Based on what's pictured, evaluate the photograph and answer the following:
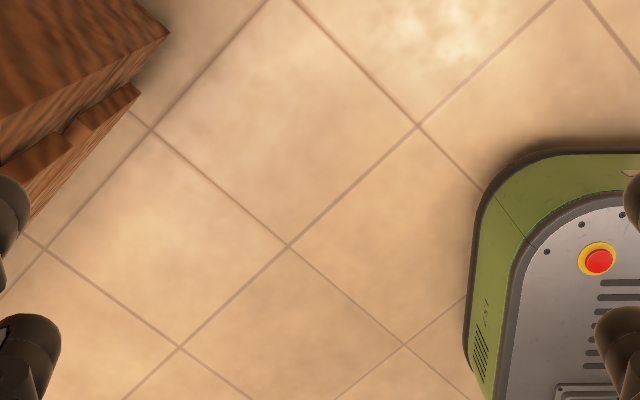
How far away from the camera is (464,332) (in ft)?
3.171

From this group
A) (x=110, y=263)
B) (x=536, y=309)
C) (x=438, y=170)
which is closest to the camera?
(x=536, y=309)

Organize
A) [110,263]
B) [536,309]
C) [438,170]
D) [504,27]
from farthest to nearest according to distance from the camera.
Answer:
1. [110,263]
2. [438,170]
3. [504,27]
4. [536,309]

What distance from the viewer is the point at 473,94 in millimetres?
885

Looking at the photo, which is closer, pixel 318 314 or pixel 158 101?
pixel 158 101

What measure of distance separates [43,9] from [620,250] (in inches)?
28.13

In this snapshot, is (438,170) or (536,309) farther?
(438,170)

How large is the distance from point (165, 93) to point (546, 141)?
24.02 inches

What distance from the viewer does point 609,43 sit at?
33.69 inches

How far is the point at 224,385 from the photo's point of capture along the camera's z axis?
1.107 m

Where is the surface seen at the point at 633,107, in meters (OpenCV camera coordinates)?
(0.494, -0.146, 0.894)

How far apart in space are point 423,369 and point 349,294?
22.4 centimetres

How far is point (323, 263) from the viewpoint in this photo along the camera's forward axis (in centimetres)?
100.2

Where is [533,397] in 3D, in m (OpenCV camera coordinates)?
(0.301, 0.279, 0.802)

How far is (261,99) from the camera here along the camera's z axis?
0.887 meters

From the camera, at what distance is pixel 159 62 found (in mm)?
863

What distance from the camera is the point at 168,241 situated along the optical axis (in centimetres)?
98.3

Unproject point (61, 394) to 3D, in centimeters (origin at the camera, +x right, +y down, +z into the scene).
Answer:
(-50.7, 38.1, 111.4)

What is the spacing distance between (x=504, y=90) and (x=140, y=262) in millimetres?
675

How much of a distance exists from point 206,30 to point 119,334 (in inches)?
22.97

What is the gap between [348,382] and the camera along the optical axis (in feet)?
3.627

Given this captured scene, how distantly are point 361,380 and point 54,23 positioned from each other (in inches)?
32.63

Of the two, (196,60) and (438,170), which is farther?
(438,170)
